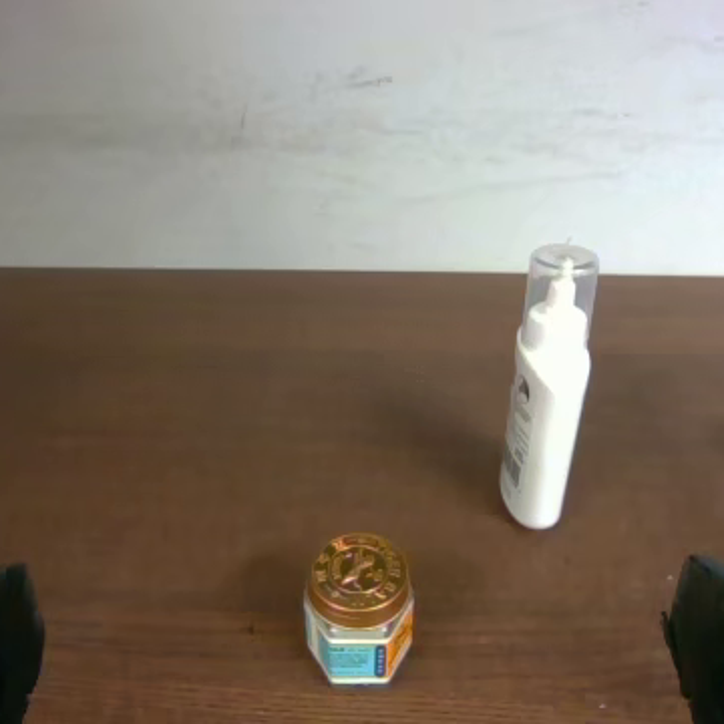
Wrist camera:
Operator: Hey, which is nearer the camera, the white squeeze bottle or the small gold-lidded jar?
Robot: The small gold-lidded jar.
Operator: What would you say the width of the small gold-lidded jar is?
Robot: 4.2 cm.
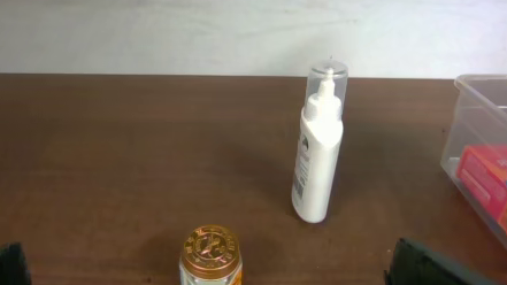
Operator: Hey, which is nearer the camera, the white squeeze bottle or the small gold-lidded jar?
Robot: The small gold-lidded jar.
